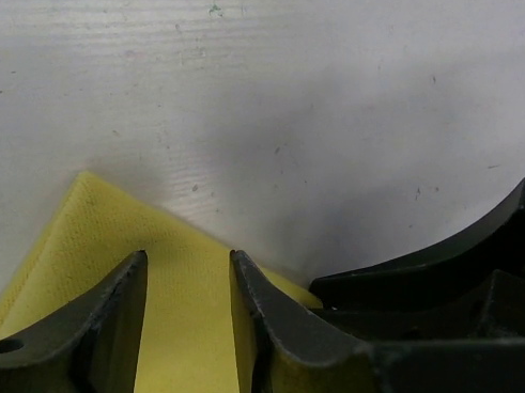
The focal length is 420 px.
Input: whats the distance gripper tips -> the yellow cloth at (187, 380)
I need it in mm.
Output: 98 millimetres
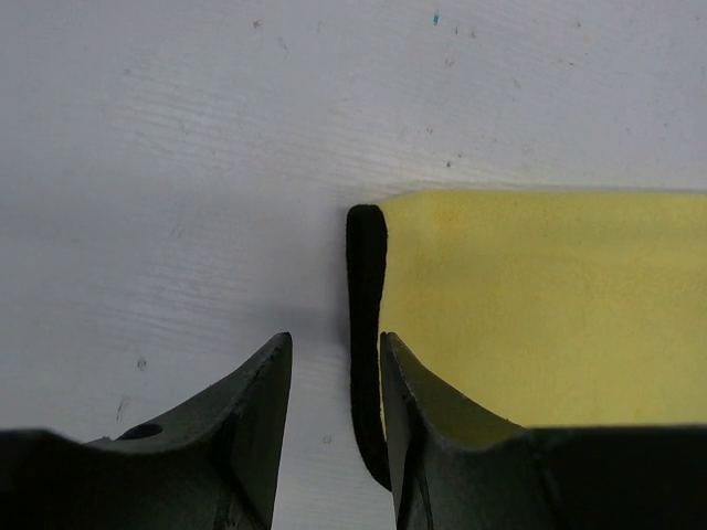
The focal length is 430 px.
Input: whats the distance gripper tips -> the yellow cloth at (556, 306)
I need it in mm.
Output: 129 millimetres
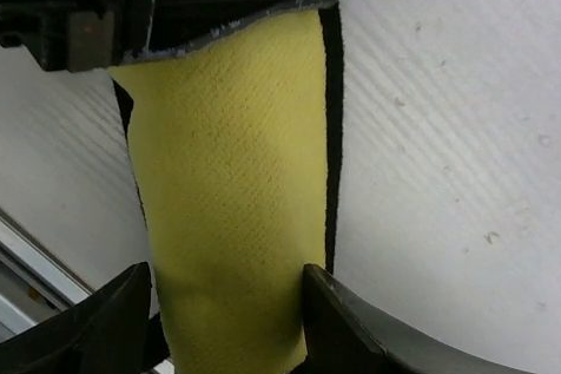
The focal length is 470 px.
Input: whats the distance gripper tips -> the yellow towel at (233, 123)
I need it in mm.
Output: 50 millimetres
